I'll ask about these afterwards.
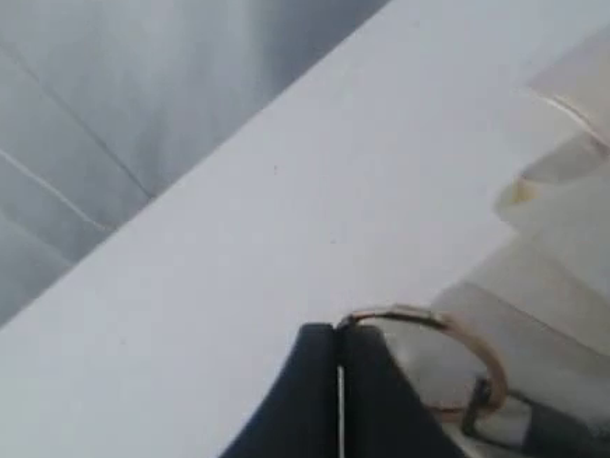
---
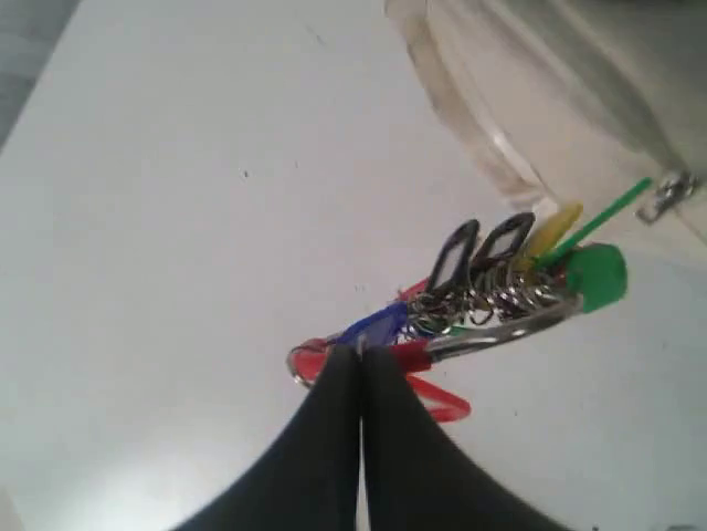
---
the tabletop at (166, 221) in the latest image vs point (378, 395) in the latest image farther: The tabletop at (166, 221) in the latest image
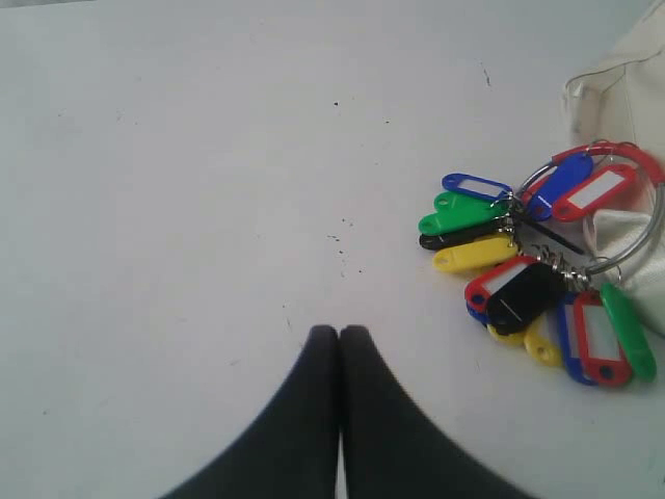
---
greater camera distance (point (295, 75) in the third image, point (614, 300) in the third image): Point (295, 75) in the third image
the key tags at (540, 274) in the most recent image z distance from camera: 26.3 cm
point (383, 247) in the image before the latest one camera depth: 41.2 cm
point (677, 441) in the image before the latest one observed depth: 32.3 cm
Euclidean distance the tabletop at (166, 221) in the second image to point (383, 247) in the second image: 23.6 cm
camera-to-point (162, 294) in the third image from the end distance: 44.5 cm
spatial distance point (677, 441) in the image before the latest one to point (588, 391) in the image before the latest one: 5.4 cm
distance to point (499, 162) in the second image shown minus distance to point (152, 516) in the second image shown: -22.8 cm
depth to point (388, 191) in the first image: 41.7 cm
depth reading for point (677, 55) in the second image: 15.5 cm
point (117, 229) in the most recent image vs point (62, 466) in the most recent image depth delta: 11.3 cm
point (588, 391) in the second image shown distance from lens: 34.7 cm
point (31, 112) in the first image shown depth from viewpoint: 48.4 cm
